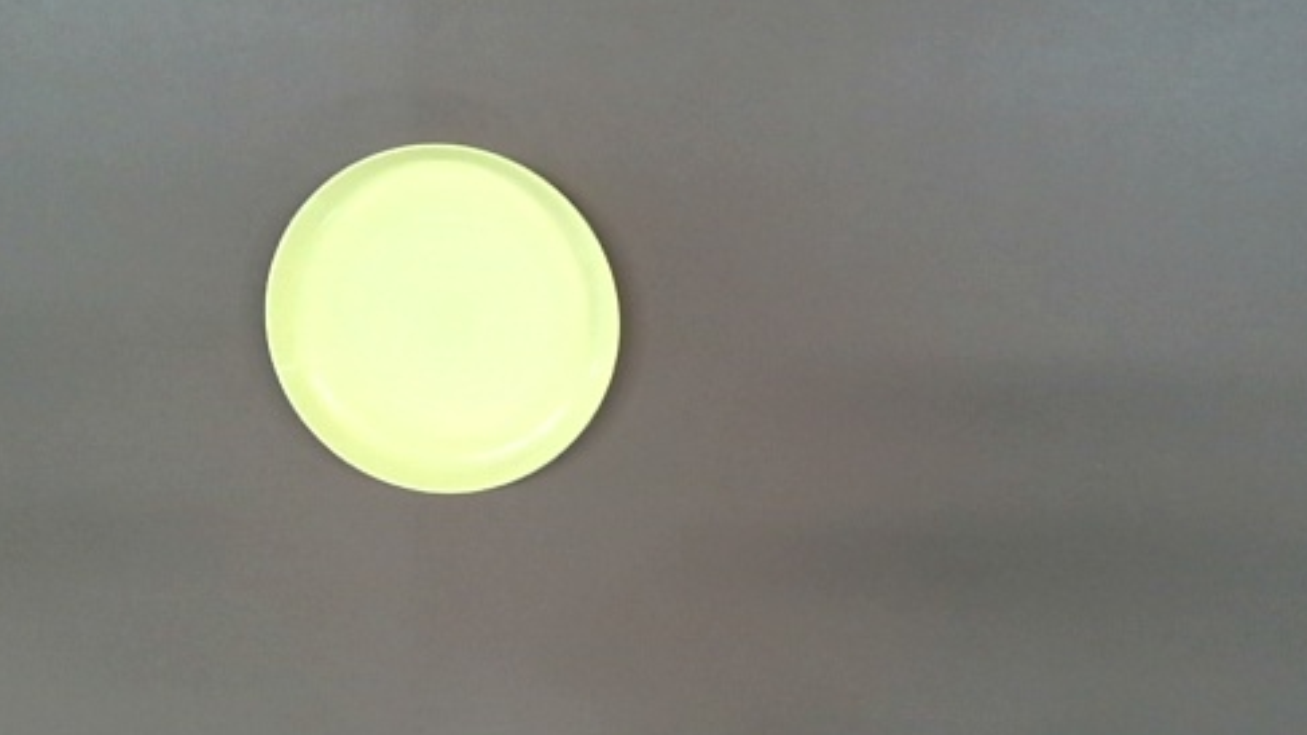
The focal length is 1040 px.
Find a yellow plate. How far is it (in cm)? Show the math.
Position in the image: (444, 307)
Edge pixels: (267, 319), (618, 319)
Span in the image = 618 − 267 = 351 px
True span ≈ 18.4 cm
Distance from the camera = focal length × true span / span in the image = 1040 × 18.4 / 351 = 54.5 cm
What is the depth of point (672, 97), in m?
0.525
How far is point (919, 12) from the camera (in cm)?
51.3
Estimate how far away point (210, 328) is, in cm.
55.8
